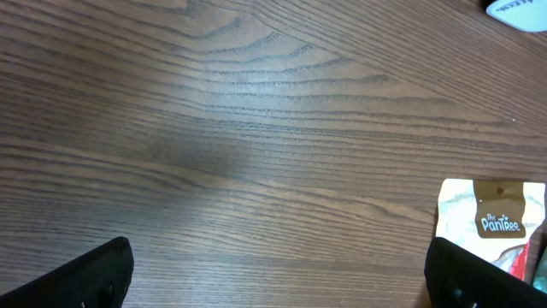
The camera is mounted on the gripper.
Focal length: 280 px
<question>how far ahead of the gripper tips is the packet @ (491, 210) along its axis</question>
<answer>roughly 0.190 meters</answer>
<question>Left or right: where is the packet @ (491, 210) relative to the jaws?</question>
<answer>right</answer>
